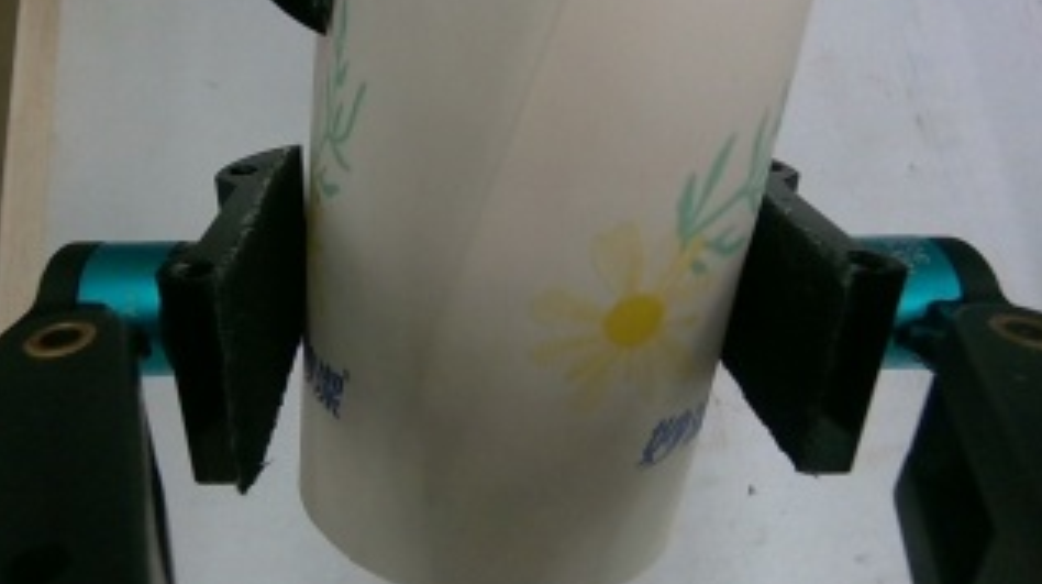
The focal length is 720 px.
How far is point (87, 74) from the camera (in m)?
0.213
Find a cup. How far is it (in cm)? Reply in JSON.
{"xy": [502, 90], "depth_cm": 6.0}
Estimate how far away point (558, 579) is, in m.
0.076
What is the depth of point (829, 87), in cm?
25.8
